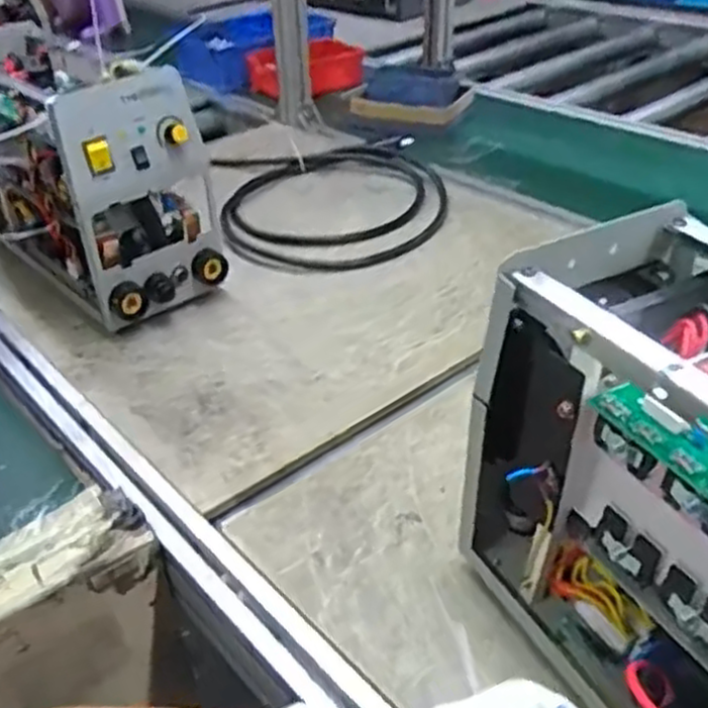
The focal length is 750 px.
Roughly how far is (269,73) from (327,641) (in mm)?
1243

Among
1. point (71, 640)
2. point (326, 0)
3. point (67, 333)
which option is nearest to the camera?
point (71, 640)

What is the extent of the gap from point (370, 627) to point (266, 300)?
44.0 centimetres

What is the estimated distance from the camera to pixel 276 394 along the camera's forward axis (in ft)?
2.35

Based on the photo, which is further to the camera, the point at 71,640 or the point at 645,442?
the point at 71,640

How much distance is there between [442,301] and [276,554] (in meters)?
0.38

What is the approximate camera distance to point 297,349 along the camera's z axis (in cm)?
77.6

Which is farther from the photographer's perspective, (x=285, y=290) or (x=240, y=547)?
(x=285, y=290)

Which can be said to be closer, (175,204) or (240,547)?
(240,547)

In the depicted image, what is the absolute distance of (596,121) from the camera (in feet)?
4.17

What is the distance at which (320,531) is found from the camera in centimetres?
57.0

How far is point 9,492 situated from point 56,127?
332 millimetres

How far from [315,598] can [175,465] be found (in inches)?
7.38

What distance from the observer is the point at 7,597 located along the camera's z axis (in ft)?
1.65

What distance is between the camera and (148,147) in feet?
2.44

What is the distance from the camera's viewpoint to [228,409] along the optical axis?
69.6 cm

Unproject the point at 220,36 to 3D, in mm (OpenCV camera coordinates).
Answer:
(-276, -645, 1593)

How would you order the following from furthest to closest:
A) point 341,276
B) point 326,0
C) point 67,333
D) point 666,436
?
point 326,0 → point 341,276 → point 67,333 → point 666,436

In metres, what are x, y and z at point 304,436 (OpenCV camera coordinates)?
(-0.045, 0.075, 0.669)

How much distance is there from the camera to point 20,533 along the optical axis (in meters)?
0.55

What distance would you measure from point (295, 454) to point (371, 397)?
10.0cm

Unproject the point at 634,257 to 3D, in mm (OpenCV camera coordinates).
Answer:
(164, -56, 461)

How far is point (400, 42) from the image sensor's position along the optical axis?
1.72 m
